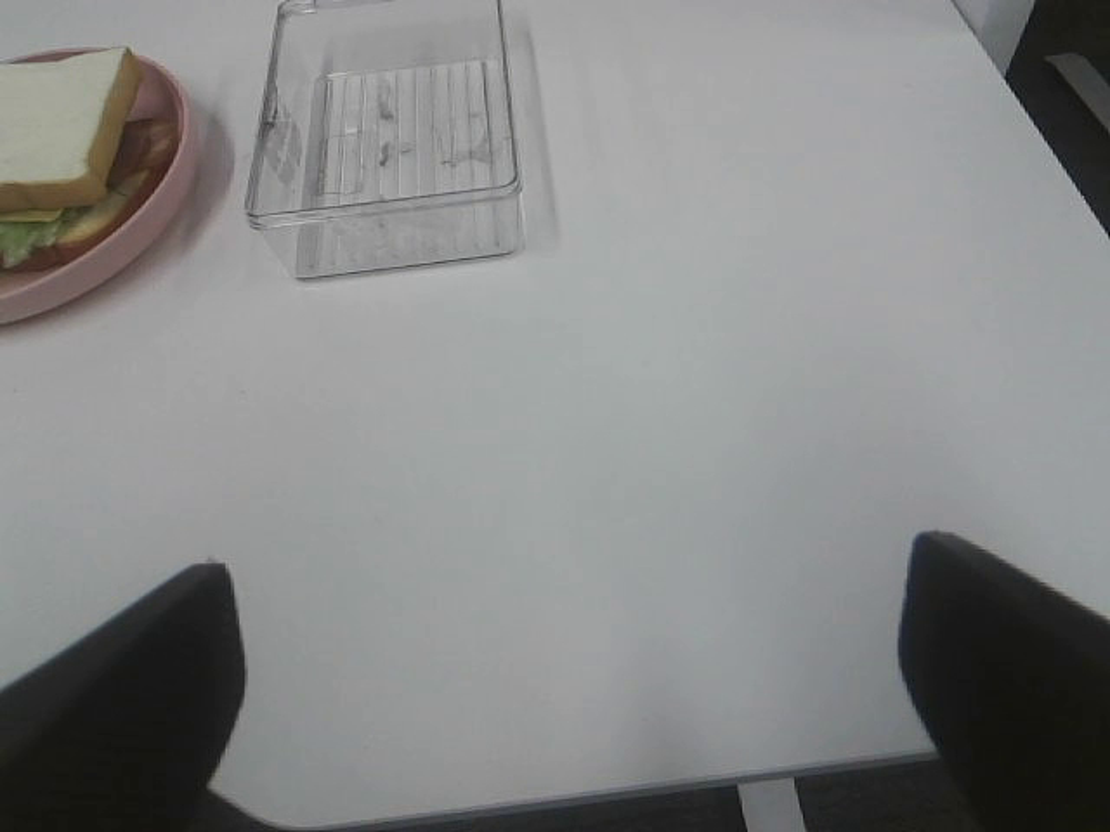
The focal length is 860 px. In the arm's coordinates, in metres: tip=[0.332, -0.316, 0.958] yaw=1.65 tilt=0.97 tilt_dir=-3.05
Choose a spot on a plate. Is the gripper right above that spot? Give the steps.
Plate: pixel (28, 293)
Where the gripper would land: (553, 830)
Offset right in the picture ≈ -0.249 m
Offset up in the picture ≈ 0.233 m
Picture right, in the arm's axes = (cos(yaw), sin(yaw)) = (cos(1.65), sin(1.65)) = (-0.079, 0.997)
Picture up, in the arm's axes = (-sin(yaw), cos(yaw)) = (-0.997, -0.079)
Move = offset right × picture right + offset up × picture up = -0.249 × (-0.079, 0.997) + 0.233 × (-0.997, -0.079) = (-0.213, -0.267) m
New position = tip + move = (0.332, -0.316) + (-0.213, -0.267) = (0.119, -0.583) m
Length of the move = √((-0.213)² + (-0.267)²) = 0.342 m
Lined up (within 0.02 m)? 0.342 ≥ 0.02, so no
